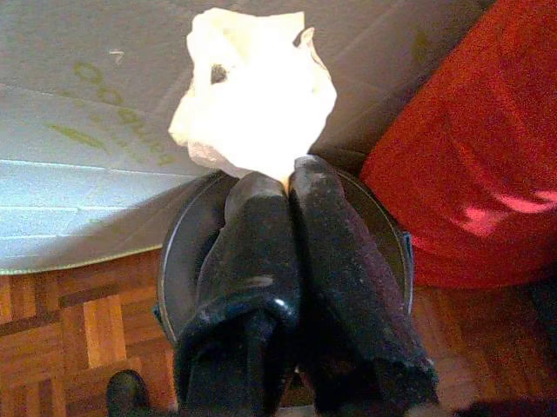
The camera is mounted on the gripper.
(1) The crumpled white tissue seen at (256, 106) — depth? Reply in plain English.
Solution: The depth is 9.3 cm.
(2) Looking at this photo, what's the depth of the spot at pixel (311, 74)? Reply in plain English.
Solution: About 10.1 cm from the camera.
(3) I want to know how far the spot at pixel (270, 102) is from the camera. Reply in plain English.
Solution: It's about 9.4 cm away.
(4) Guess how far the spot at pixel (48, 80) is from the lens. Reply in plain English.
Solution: Roughly 22.7 cm.
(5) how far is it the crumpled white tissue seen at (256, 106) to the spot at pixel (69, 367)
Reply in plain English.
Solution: Around 76.8 cm, point to point.
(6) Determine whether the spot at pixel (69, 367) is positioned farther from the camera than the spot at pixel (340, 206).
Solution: Yes.
